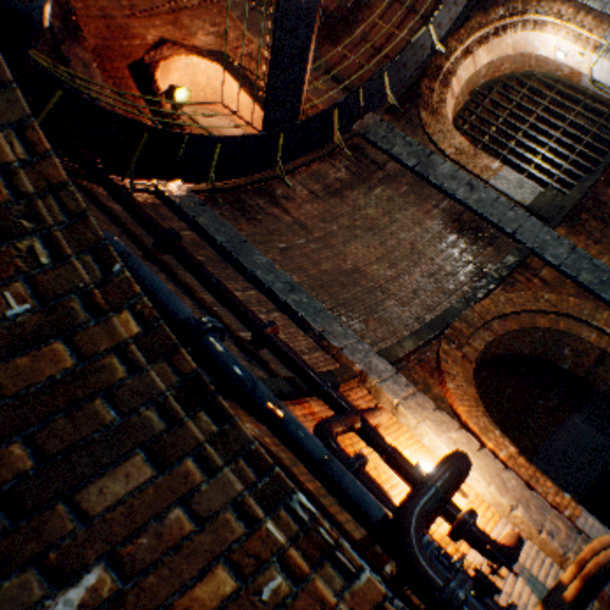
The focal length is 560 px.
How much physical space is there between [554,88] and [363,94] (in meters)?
6.25

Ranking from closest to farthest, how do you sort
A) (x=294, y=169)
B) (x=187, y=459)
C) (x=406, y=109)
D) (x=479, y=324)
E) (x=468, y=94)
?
(x=187, y=459) < (x=479, y=324) < (x=294, y=169) < (x=406, y=109) < (x=468, y=94)

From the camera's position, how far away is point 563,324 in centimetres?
1025

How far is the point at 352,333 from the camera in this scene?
8.65 m

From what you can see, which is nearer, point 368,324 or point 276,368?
point 276,368

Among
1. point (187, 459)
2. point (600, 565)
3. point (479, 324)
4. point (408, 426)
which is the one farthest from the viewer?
point (479, 324)

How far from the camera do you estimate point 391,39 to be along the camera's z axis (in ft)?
45.9

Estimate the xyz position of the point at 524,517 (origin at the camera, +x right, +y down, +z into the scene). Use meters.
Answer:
(2.68, 2.56, 6.74)

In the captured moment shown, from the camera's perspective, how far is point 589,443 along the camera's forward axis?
39.2 feet

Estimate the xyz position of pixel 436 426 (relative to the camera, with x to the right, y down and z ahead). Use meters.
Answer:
(1.80, 1.62, 7.54)

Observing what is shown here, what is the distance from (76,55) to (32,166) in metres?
11.3

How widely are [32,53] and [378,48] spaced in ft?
29.0

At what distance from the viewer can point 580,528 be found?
716cm

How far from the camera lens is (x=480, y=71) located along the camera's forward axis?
15.1 meters

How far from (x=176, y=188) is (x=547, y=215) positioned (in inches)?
292

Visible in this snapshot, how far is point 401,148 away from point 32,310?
12167 millimetres

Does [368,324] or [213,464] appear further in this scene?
[368,324]

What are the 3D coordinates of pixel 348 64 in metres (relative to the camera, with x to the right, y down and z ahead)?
(1.17, -6.22, 14.07)

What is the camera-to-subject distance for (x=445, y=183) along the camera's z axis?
12.0 m

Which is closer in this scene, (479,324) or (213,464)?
(213,464)

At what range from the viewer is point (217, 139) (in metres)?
10.5

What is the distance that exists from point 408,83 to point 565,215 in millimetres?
5129

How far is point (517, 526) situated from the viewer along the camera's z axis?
680cm
